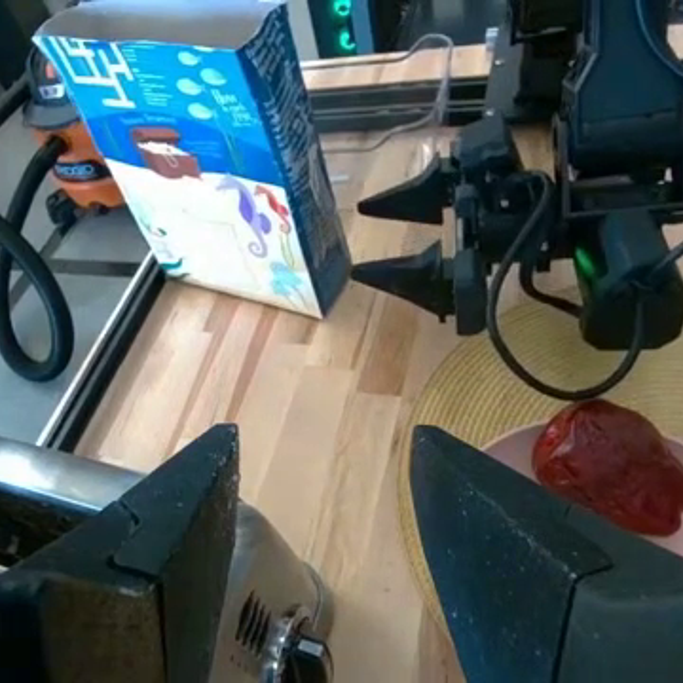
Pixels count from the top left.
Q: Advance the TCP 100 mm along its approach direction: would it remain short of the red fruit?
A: Yes
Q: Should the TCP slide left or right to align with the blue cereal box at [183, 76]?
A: left
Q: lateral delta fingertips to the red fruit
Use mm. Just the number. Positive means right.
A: +177
